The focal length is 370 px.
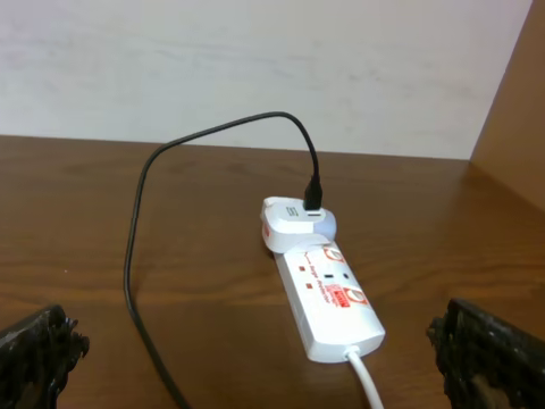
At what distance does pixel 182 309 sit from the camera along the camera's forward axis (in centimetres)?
31.4

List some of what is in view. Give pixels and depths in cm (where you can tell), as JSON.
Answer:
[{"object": "pale wall", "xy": [227, 57], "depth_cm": 55.7}, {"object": "charger cable", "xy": [128, 261]}, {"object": "socket", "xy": [328, 291], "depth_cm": 32.3}]

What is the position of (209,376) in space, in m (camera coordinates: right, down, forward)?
(-0.046, 0.125, 0.266)

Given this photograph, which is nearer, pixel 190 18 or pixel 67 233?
pixel 67 233

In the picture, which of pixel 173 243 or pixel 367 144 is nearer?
pixel 173 243

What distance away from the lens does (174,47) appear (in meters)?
0.532

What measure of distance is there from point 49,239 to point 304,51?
17.60 inches

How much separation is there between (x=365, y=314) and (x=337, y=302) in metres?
0.023

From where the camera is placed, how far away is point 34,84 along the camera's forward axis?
51.5cm

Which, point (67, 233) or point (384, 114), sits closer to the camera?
point (67, 233)

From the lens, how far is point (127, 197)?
45.1cm

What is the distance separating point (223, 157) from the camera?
59.1cm

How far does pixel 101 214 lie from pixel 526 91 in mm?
684

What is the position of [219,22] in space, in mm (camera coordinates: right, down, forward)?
(-77, -265, 529)

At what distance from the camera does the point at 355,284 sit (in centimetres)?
34.0

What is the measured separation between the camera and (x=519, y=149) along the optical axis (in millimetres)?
643

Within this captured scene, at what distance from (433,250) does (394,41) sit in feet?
1.144

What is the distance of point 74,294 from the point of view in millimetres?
307
